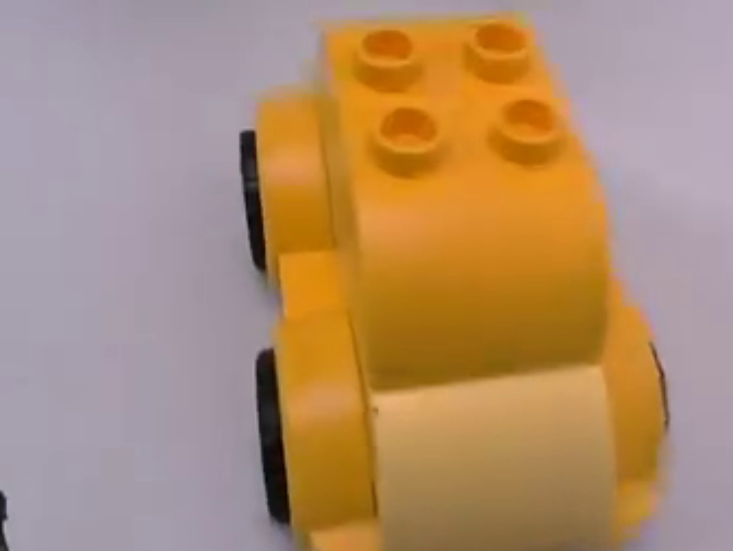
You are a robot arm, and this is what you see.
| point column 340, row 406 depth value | 119mm |
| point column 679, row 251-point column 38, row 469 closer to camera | point column 38, row 469 |
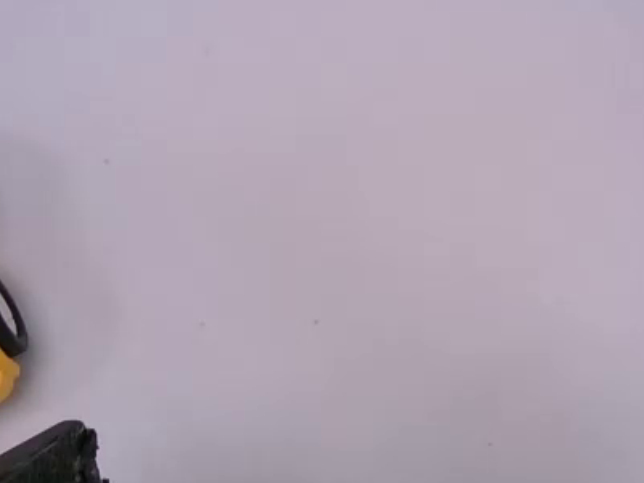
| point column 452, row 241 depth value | 226mm |
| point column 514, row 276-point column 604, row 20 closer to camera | point column 514, row 276 |
